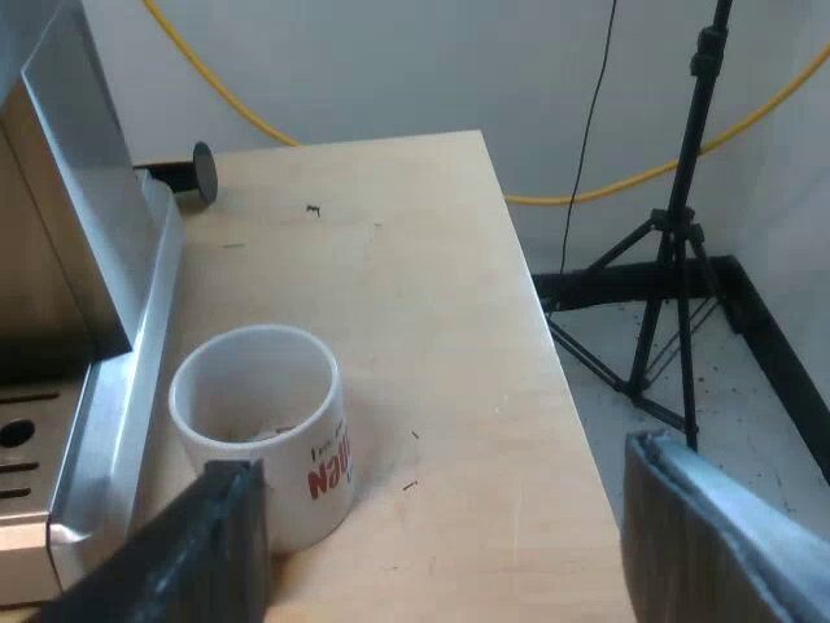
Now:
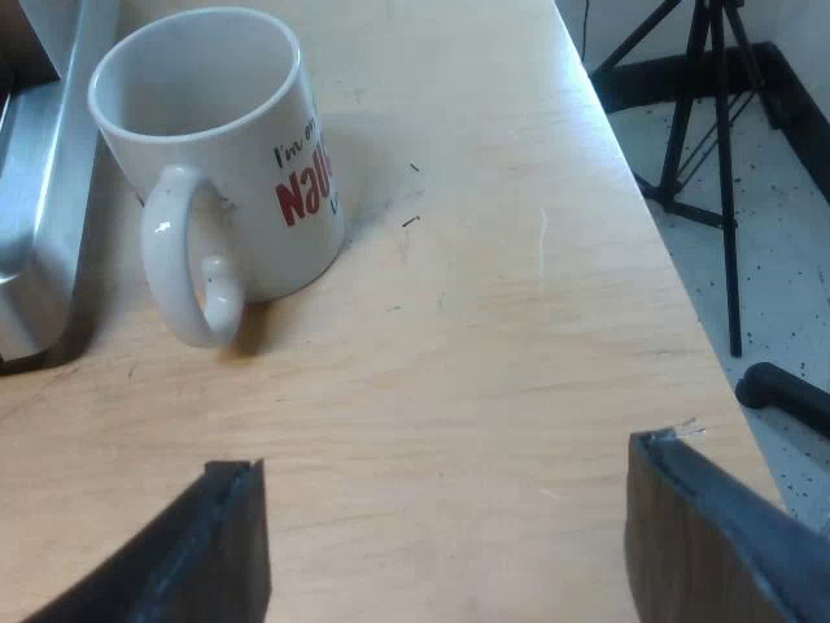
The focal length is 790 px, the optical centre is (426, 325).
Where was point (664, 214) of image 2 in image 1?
[633, 408]
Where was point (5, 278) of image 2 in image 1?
[81, 536]
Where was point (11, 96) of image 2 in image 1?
[91, 366]
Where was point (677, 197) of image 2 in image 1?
[646, 393]
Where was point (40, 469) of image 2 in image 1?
out of view
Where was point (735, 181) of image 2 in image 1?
[698, 382]
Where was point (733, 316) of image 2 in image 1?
hidden
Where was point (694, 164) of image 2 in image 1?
[662, 362]
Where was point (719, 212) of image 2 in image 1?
[682, 414]
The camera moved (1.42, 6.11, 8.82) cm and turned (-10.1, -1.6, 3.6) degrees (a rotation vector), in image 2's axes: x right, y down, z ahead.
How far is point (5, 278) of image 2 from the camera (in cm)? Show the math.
Same point in image 1: (81, 536)
Lens distortion: small
Corrected for the turn = (81, 536) rotated by (10.1, 1.6, -3.6) degrees = (127, 410)
Parallax in y = 410 − 278 = 132 px
Pixels from centre = 410 − 325 = 85 px
Depth = (focal length × move down − pixels from centre × move ahead) / parallax = (790 × 6.11 − 85 × 8.82) / 132 = (4826.9 − 749.7) / 132 = 4077.2 / 132 = 30.9 cm
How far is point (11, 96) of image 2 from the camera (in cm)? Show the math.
Same point in image 1: (91, 366)
Lens distortion: small
Corrected for the turn = (91, 366) rotated by (10.1, 1.6, -3.6) degrees = (114, 247)
Parallax in y = 247 − 96 = 151 px
Pixels from centre = 247 − 325 = -78 px
Depth = (focal length × move down − pixels from centre × move ahead) / parallax = (790 × 6.11 − (-78) × 8.82) / 151 = (4826.9 − (-687.96)) / 151 = 5514.86 / 151 = 36.5 cm
